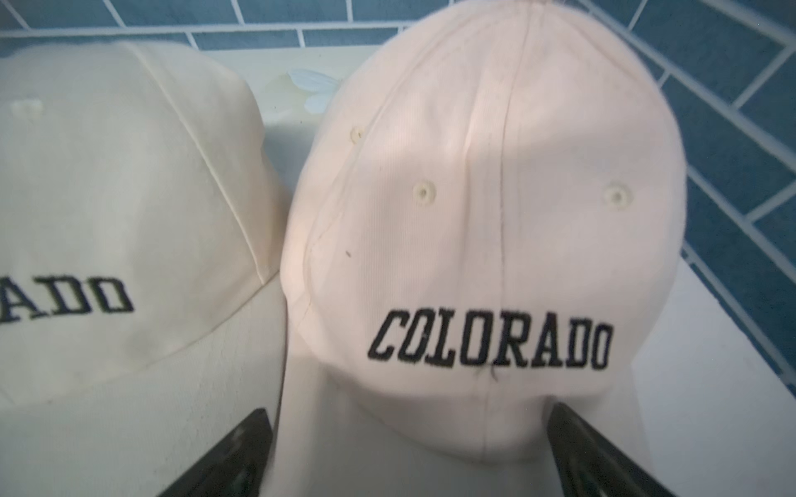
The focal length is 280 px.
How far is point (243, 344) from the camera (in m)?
0.143
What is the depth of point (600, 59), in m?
0.092
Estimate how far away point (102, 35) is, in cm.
31.7
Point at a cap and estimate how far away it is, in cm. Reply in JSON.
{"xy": [487, 220], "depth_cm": 9.4}
